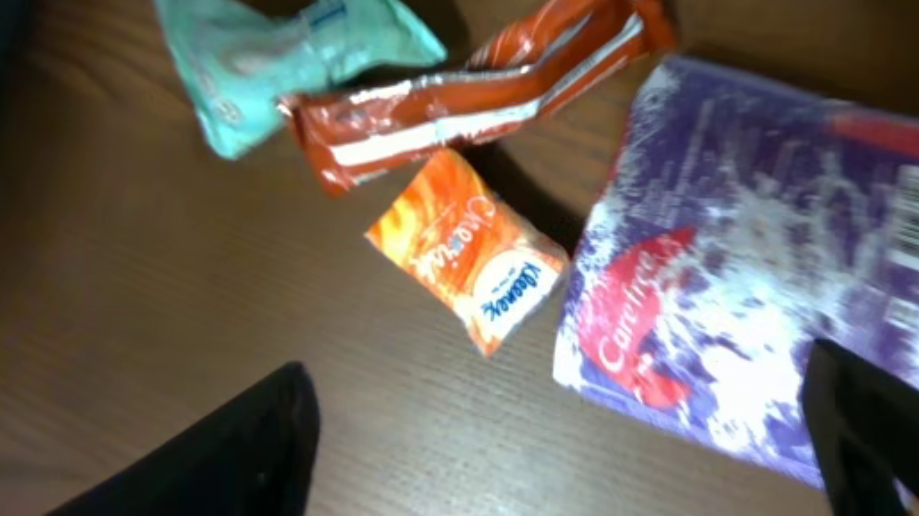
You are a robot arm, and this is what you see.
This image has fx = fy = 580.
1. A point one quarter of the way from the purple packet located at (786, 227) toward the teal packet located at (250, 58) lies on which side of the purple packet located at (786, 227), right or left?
Left
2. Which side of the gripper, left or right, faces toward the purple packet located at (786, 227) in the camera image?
Right
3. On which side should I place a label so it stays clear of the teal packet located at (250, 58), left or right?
Right
